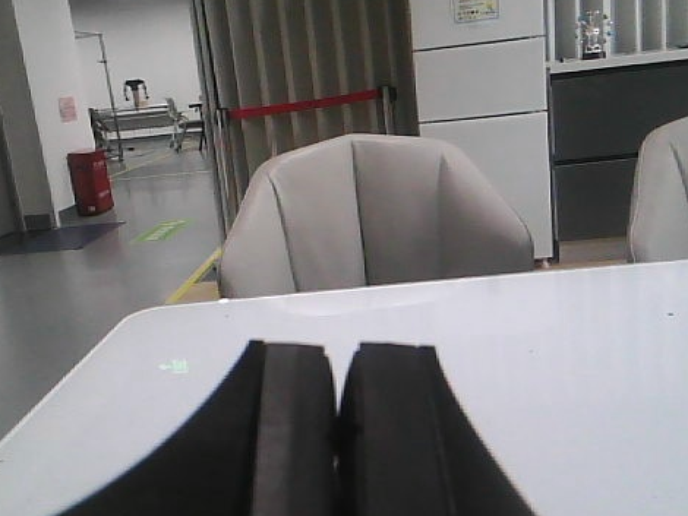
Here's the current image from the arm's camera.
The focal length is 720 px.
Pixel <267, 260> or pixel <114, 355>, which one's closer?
Pixel <114, 355>
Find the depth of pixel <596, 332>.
69.5 cm
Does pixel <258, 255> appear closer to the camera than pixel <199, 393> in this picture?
No
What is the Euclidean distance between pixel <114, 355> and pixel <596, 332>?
49.5 cm
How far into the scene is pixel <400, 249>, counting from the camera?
117.0 cm
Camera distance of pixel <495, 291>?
84.2 cm
